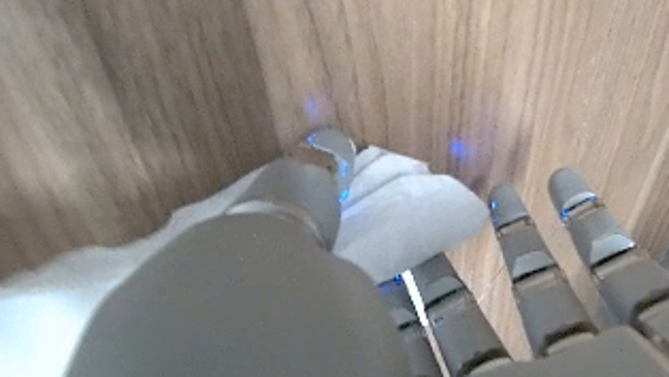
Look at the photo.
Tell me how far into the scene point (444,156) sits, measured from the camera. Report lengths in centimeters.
Approx. 16.5 centimeters
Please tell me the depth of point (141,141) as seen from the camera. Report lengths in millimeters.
Approx. 127 millimeters
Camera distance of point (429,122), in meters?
Approx. 0.156 meters
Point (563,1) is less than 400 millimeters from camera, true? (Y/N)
Y
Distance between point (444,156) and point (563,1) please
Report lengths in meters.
Approx. 0.061 meters
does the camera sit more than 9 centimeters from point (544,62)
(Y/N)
Y
